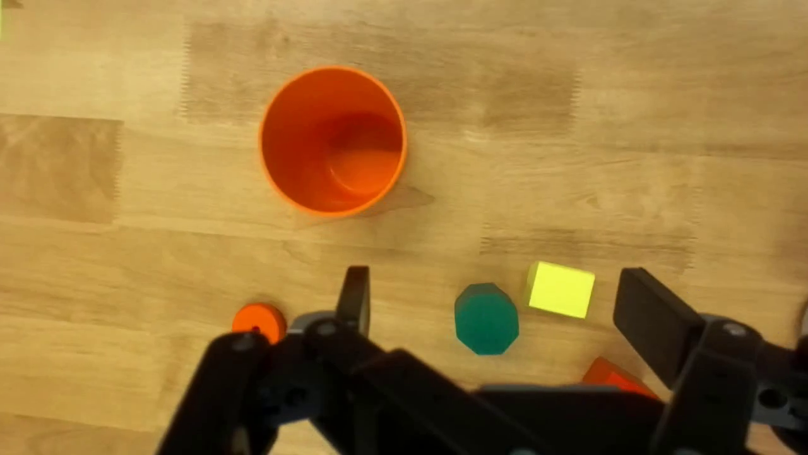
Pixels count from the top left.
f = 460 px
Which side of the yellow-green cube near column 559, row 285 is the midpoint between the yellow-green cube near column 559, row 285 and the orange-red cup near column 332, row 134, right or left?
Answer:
left
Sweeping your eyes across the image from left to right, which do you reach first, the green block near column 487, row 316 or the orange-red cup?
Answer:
the orange-red cup
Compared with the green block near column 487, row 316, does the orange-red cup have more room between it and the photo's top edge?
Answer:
no
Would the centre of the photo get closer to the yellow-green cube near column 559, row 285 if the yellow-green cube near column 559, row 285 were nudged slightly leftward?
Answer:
yes
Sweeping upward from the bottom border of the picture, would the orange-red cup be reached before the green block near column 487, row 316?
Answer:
no
